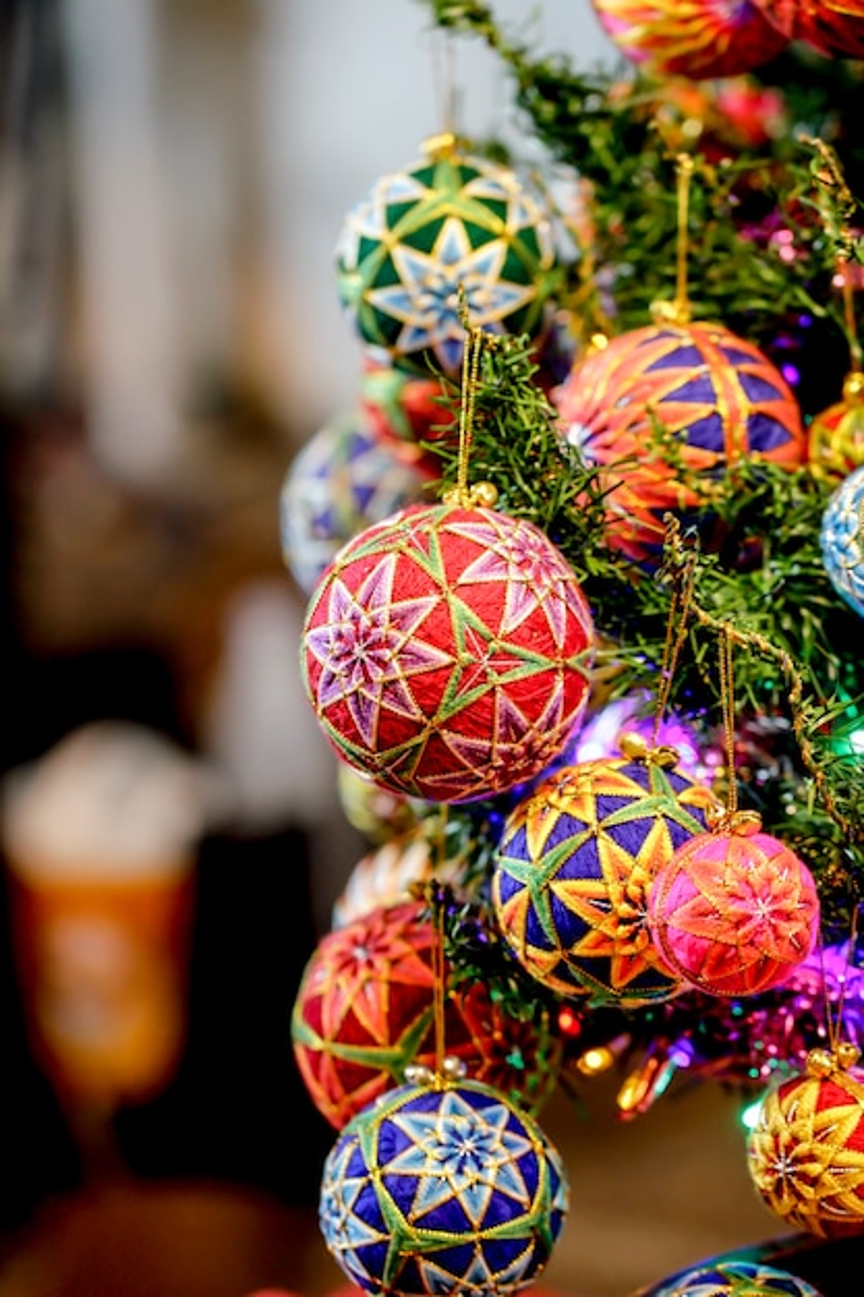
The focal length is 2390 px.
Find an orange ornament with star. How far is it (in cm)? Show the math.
Pixel: (398, 1020)
Endpoints: (299, 989), (558, 1063)
Size in the image = √((558 − 299)² + (1063 − 989)²) = 269 px
Real size ≈ 7.9 cm
Distance = focal length × real size ÷ size in the image = 2390 × 7.9 ÷ 269 = 70.2 cm
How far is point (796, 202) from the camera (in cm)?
71.9
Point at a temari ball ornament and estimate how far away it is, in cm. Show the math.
Pixel: (448, 651)
Endpoints: (423, 798), (473, 508)
Size in the image = √((473 − 423)² + (798 − 508)²) = 294 px
Real size ≈ 7.3 cm
Distance = focal length × real size ÷ size in the image = 2390 × 7.3 ÷ 294 = 59.3 cm
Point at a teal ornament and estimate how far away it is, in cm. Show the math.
Pixel: (444, 260)
Endpoints: (355, 328), (531, 191)
Size in the image = √((531 − 355)² + (328 − 191)²) = 223 px
Real size ≈ 6.5 cm
Distance = focal length × real size ÷ size in the image = 2390 × 6.5 ÷ 223 = 69.7 cm
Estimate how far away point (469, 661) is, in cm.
58.9
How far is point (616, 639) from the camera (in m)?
0.685
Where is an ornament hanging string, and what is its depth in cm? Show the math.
Pixel: (674, 639)
Endpoints: (653, 746), (690, 554)
Size in the image = √((690 − 653)² + (746 − 554)²) = 196 px
Real size ≈ 5.2 cm
Distance = focal length × real size ÷ size in the image = 2390 × 5.2 ÷ 196 = 63.4 cm
